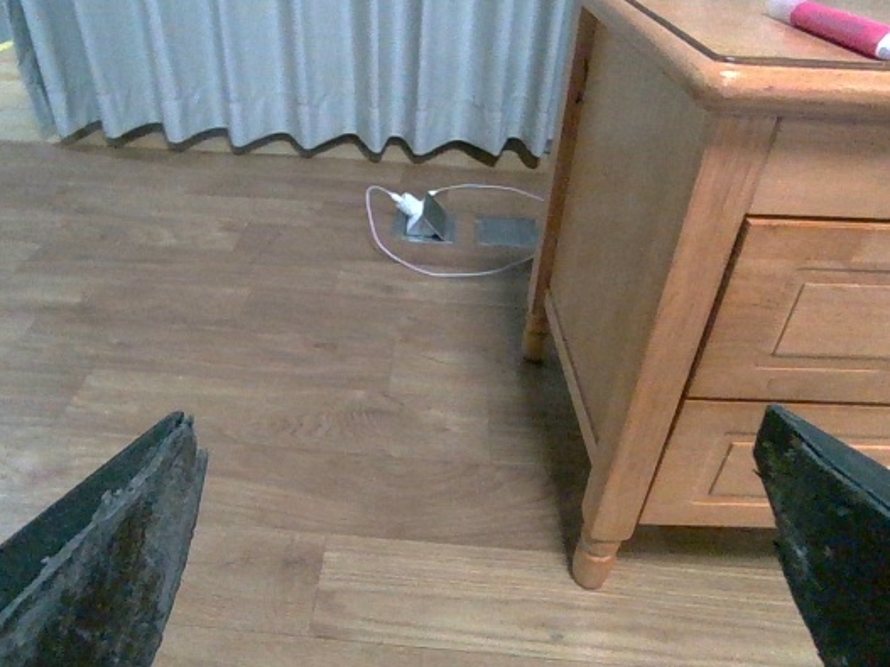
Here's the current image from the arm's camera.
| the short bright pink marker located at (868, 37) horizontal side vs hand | right |
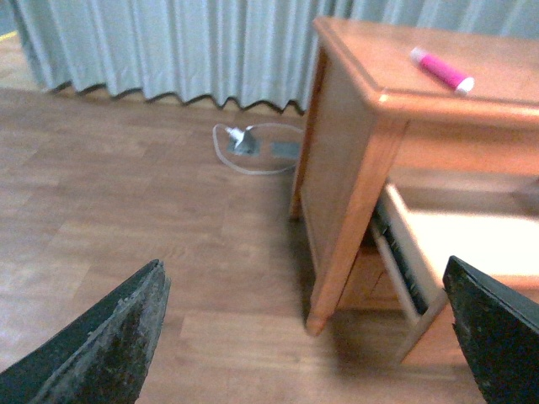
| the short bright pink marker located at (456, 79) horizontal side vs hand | right |
